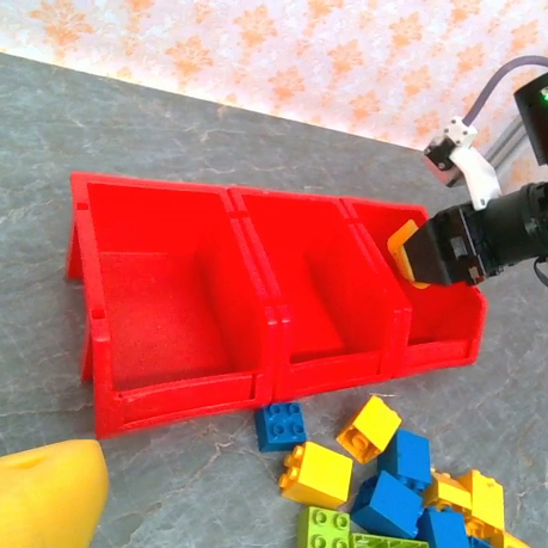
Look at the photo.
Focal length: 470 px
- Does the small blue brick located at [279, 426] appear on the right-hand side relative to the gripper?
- no
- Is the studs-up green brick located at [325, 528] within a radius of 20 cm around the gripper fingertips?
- no
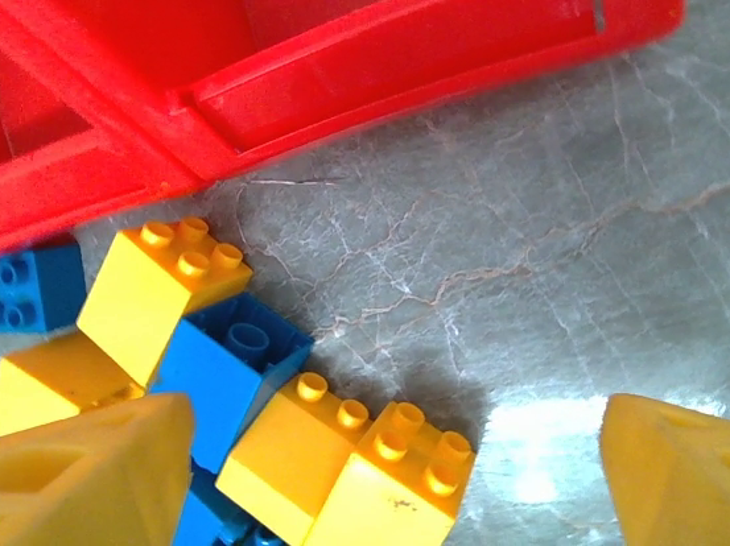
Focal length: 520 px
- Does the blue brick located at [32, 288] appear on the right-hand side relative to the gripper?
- no
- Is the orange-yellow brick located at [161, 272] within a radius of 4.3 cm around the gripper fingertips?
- no
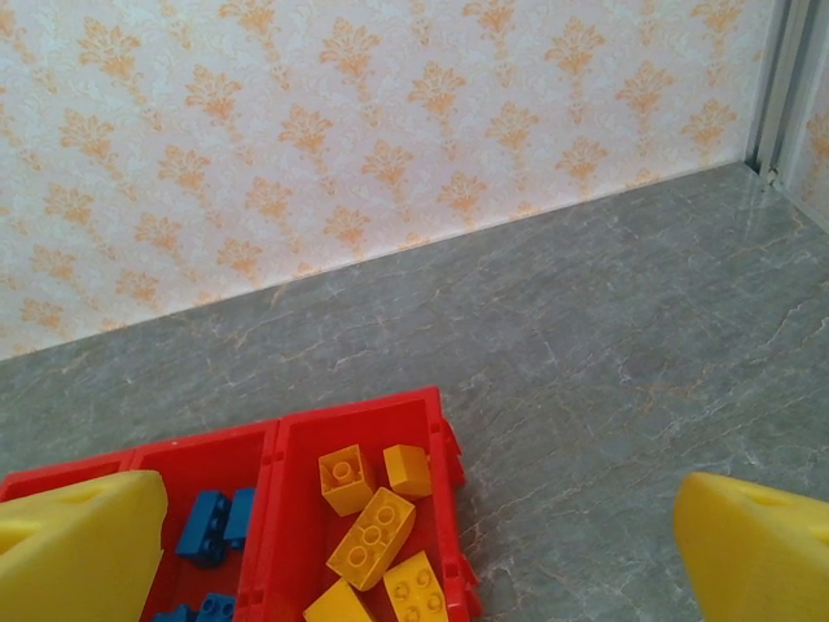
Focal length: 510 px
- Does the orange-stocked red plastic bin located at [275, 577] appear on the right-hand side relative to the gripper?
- no
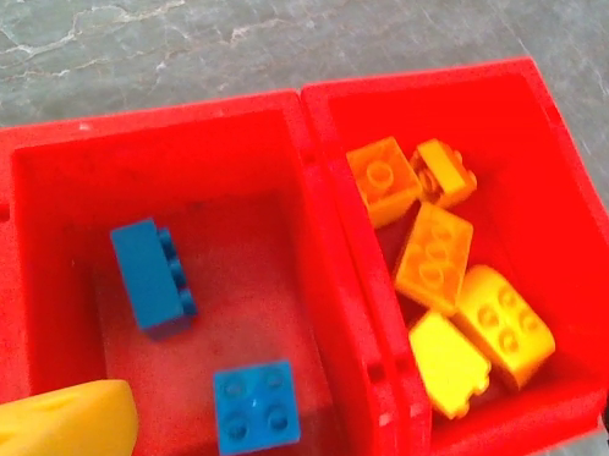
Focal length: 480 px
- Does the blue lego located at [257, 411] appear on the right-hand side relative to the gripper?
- no
